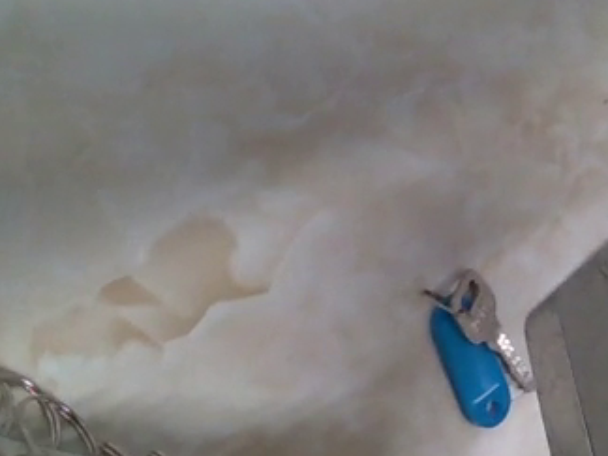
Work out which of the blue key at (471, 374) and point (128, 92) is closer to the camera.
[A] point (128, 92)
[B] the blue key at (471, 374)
A
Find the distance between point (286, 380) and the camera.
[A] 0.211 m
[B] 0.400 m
A
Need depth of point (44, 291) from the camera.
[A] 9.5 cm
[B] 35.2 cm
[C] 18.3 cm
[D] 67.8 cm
C
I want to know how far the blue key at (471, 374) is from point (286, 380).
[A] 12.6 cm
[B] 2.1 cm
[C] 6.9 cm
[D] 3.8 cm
C
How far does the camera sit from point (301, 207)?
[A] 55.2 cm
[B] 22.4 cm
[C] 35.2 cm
B
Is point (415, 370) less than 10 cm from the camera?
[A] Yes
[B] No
B
